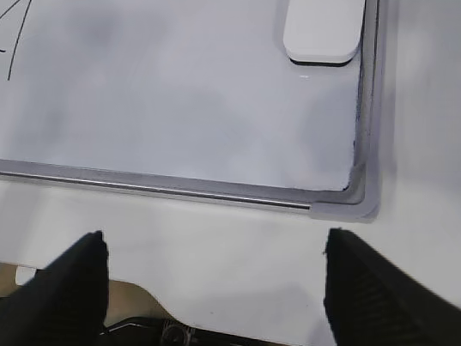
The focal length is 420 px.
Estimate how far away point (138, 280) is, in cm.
34.7
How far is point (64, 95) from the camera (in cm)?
42.4
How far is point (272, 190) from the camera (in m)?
0.341
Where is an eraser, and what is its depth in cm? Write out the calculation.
Location: (326, 18)
Edge pixels: (286, 15), (362, 24)
Span in pixels = sqrt((362 - 286)^2 + (24 - 15)^2) = 77 px
True span: about 6.4 cm
Depth = focal length * true span / span in pixels = 420 * 6.4 / 77 = 34.9 cm
